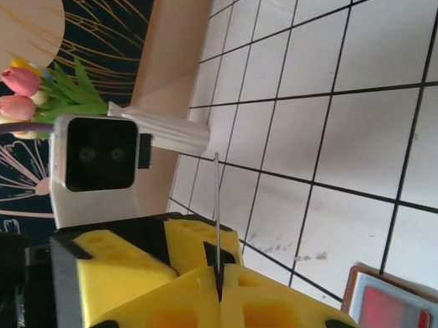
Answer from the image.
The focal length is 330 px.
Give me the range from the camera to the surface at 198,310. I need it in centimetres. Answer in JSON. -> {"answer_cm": 6.8}
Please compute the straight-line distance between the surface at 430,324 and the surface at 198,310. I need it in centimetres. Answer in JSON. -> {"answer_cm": 23.1}
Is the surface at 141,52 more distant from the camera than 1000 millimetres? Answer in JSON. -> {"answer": false}
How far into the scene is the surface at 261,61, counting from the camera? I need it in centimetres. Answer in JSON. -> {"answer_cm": 50.1}
